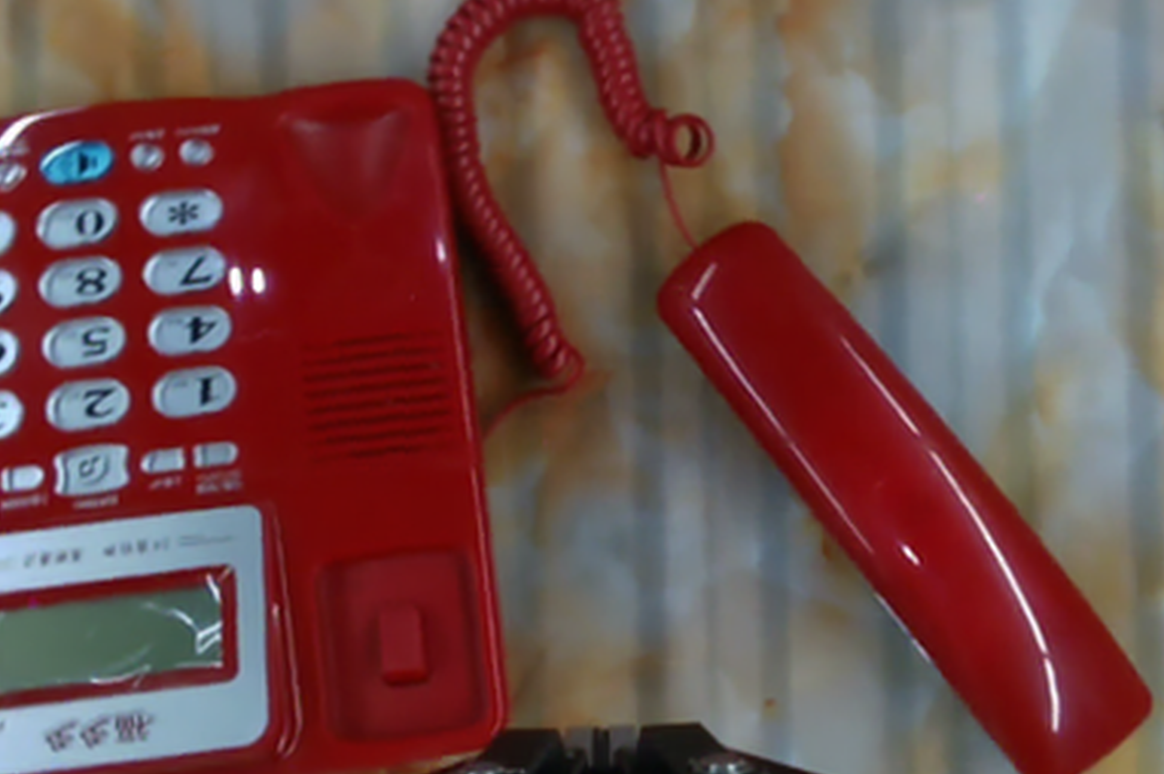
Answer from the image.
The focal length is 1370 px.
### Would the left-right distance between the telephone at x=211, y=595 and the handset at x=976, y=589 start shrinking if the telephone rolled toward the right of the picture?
yes

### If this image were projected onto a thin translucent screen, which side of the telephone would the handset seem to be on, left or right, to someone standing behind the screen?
left

